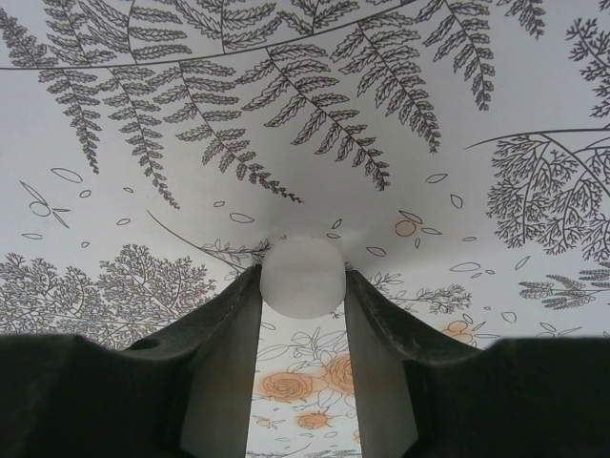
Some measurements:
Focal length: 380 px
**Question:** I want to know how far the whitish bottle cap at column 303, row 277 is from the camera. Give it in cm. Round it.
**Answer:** 13 centimetres

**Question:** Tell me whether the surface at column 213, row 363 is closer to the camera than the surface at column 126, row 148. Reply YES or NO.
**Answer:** YES

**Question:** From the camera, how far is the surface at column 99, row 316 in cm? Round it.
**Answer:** 17 centimetres

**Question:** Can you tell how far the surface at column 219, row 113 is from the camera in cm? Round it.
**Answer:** 11 centimetres

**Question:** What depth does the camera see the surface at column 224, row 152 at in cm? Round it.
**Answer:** 12 centimetres

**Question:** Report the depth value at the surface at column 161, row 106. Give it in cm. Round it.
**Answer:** 11 centimetres

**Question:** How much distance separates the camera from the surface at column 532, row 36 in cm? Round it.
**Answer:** 10 centimetres

